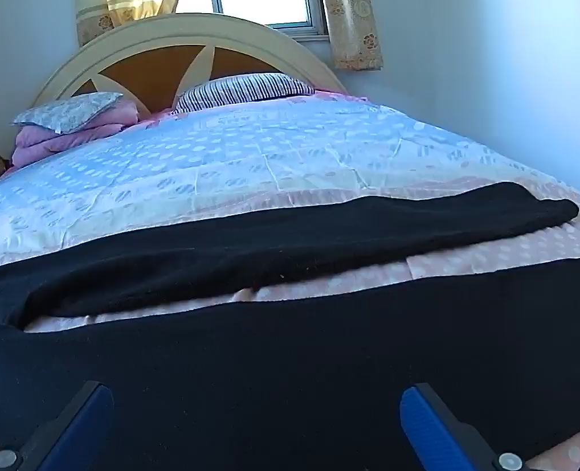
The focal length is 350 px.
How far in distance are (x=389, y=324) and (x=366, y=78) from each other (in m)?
1.994

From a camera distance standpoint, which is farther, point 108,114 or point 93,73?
point 93,73

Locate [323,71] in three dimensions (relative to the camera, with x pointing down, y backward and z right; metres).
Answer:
(-0.906, -1.774, 0.200)

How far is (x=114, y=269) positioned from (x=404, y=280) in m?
0.220

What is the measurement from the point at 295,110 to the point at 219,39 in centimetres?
88.2

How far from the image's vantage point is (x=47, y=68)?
1.448 metres

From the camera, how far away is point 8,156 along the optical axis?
153.6 cm

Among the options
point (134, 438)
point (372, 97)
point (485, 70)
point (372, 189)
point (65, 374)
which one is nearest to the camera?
point (134, 438)

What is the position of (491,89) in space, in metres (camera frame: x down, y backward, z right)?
(-0.793, -1.497, 1.056)

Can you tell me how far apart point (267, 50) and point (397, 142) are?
4.447ft

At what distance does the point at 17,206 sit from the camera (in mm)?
589

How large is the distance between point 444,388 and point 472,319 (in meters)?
0.059

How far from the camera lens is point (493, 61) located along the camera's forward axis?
55.59 inches

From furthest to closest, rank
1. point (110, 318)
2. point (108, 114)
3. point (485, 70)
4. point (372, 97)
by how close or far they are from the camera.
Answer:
point (372, 97)
point (485, 70)
point (108, 114)
point (110, 318)

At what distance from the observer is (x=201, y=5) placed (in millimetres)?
1613

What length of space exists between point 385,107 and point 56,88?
5.453ft

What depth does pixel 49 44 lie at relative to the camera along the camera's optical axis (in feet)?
4.589

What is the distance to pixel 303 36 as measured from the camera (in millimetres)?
1763

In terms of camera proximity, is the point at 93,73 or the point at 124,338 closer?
the point at 124,338

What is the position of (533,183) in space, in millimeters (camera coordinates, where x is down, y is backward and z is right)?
(-93, -439, 374)

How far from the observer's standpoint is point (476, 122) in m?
1.701

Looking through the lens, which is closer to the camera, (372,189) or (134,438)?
(134,438)

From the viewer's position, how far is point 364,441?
0.413 ft
